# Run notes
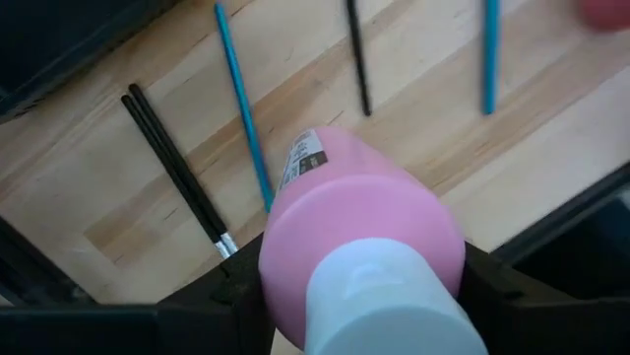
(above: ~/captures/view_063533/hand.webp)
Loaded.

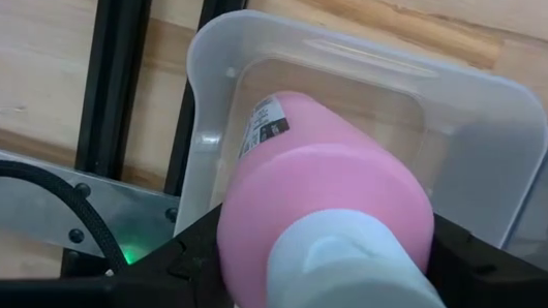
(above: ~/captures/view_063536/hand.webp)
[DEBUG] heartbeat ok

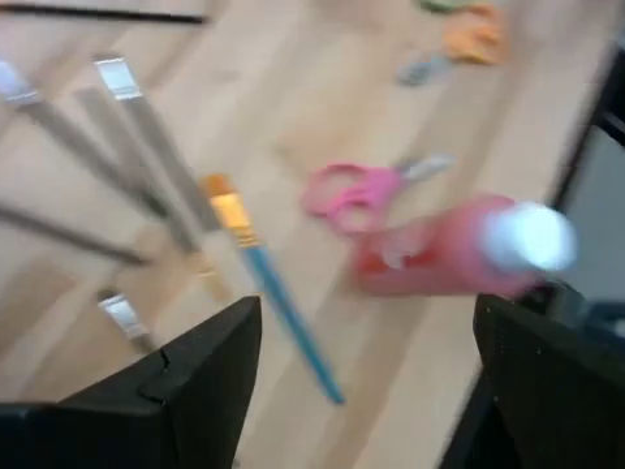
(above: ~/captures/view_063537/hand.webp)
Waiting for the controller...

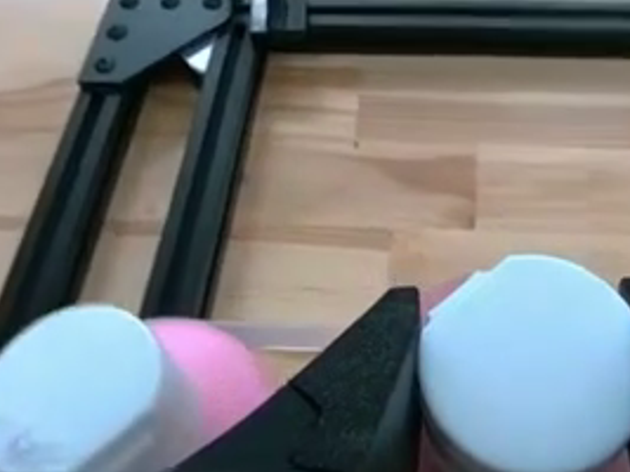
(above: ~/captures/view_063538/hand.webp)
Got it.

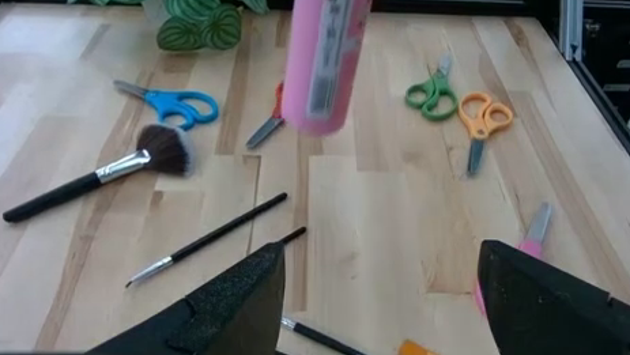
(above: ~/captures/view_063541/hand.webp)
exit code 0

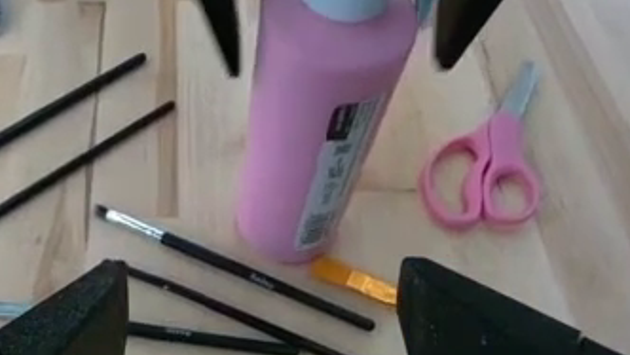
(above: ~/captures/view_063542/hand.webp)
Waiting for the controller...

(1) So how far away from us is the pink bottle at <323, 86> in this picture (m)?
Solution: 0.193 meters
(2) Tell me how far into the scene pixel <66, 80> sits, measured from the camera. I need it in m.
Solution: 0.331 meters
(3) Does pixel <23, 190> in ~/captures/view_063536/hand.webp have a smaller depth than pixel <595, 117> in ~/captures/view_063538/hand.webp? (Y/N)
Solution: Y
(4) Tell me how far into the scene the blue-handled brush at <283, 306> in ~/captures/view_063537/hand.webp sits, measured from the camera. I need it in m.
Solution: 0.296 meters
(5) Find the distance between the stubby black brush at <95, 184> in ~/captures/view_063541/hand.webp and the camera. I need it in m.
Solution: 0.384 meters
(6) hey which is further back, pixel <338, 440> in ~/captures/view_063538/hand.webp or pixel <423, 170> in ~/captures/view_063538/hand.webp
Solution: pixel <423, 170> in ~/captures/view_063538/hand.webp
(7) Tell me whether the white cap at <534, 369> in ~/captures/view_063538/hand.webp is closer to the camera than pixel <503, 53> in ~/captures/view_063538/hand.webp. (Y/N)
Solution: Y
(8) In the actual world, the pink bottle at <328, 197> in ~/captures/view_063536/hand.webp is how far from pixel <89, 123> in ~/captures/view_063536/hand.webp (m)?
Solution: 0.180 meters
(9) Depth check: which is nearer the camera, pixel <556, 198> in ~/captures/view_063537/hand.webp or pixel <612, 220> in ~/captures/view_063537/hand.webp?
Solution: pixel <556, 198> in ~/captures/view_063537/hand.webp
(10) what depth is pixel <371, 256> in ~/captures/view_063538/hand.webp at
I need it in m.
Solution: 0.314 meters
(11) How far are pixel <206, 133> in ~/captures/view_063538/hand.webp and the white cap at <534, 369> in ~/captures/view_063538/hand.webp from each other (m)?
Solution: 0.265 meters
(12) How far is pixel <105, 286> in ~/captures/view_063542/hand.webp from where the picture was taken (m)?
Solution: 0.088 meters
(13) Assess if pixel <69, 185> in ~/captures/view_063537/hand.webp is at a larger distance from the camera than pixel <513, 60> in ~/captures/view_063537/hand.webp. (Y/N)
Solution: N
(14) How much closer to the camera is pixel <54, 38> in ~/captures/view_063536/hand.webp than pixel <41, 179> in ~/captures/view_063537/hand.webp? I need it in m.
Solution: 0.067 meters
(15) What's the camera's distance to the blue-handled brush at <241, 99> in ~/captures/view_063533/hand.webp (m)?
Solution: 0.192 meters
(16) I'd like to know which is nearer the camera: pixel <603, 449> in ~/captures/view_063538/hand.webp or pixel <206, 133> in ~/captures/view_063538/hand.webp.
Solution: pixel <603, 449> in ~/captures/view_063538/hand.webp
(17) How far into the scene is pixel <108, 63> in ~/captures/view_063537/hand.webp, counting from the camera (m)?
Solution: 0.294 meters
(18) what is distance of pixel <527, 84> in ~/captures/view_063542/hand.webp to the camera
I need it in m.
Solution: 0.373 meters
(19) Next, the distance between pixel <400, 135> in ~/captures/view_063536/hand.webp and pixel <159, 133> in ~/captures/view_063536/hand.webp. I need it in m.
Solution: 0.152 meters
